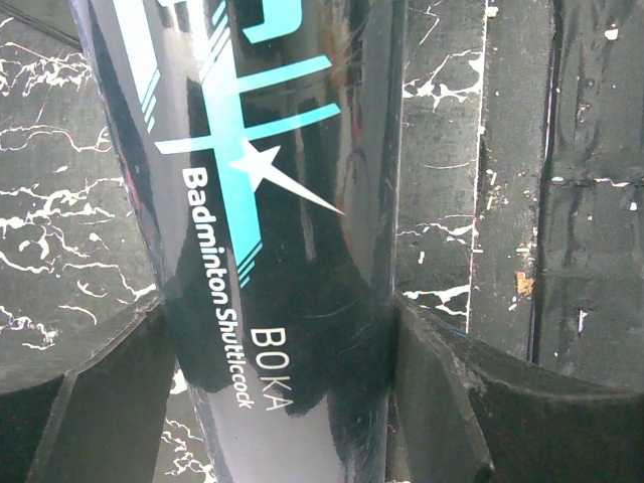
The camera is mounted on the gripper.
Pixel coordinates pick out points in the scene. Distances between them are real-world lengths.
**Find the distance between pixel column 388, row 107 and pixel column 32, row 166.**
Approx. 0.336 metres

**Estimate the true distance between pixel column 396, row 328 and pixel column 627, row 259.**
Approx. 0.172 metres

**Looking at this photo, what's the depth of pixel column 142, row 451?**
Approx. 0.109 metres

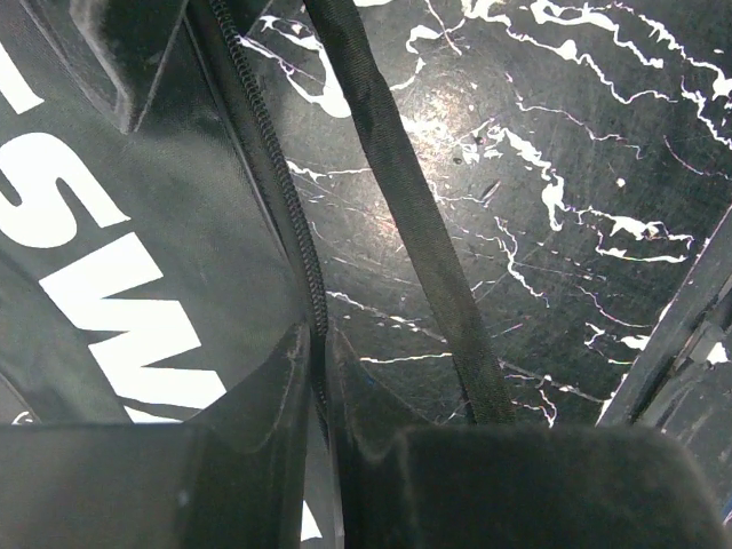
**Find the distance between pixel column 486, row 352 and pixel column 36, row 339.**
Approx. 0.190 metres

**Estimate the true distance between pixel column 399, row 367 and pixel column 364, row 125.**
Approx. 0.107 metres

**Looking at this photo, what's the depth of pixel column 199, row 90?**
Approx. 0.156 metres

